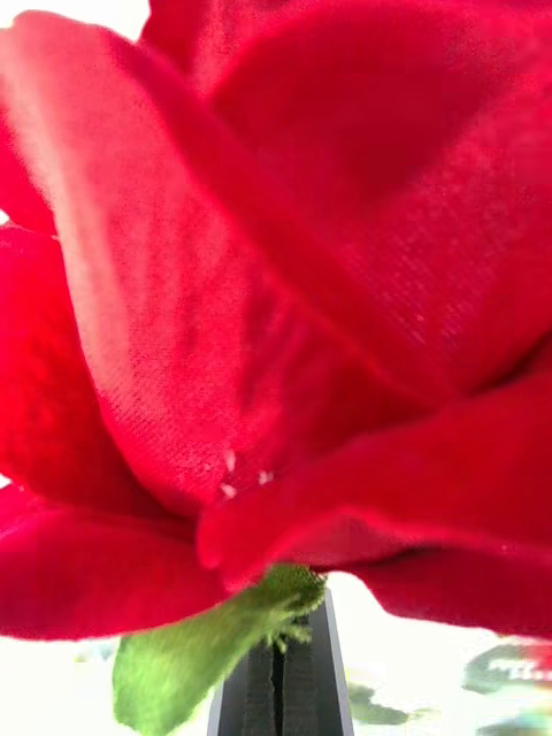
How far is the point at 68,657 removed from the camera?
0.253 metres
